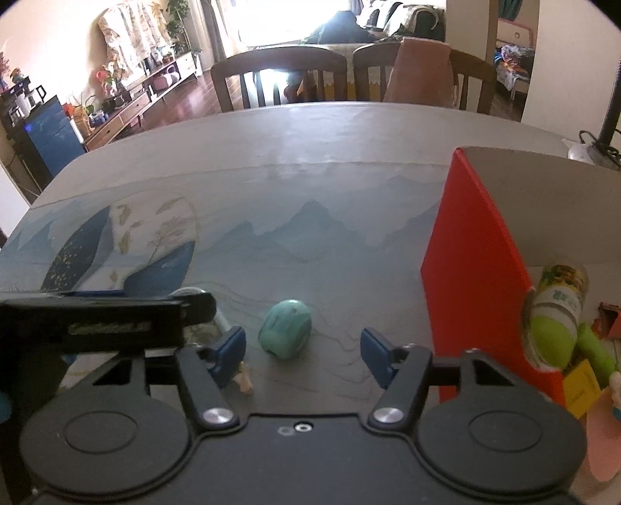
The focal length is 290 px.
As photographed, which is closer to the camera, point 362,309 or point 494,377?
point 494,377

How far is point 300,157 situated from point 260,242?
0.133 metres

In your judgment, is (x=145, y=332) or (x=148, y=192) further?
(x=148, y=192)

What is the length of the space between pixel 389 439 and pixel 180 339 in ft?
0.304

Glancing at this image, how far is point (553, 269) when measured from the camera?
0.150m

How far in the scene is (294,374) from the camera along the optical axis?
0.577 ft

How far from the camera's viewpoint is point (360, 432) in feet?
0.172

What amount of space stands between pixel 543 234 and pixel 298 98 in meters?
1.860

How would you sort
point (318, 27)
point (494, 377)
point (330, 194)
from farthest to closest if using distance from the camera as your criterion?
1. point (318, 27)
2. point (330, 194)
3. point (494, 377)

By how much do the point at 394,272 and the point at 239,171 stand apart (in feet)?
0.702

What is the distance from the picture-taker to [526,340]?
75 millimetres

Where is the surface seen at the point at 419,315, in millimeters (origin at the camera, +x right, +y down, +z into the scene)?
(79, 34, 189)

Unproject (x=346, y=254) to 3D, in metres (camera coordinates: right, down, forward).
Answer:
(0.032, -0.009, 0.228)

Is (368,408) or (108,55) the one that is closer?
(368,408)

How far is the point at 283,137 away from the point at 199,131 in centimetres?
16.3

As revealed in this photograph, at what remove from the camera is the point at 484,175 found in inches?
5.27

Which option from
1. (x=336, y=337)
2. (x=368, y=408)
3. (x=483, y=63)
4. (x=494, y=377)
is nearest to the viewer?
(x=494, y=377)

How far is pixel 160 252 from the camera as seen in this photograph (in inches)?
10.15

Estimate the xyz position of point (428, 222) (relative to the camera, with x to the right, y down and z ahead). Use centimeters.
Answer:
(10.8, -3.9, 23.8)

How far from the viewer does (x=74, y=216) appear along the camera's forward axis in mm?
336

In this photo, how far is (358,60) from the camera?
654 millimetres

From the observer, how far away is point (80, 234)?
303 mm

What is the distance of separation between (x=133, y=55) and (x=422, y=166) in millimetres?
3702
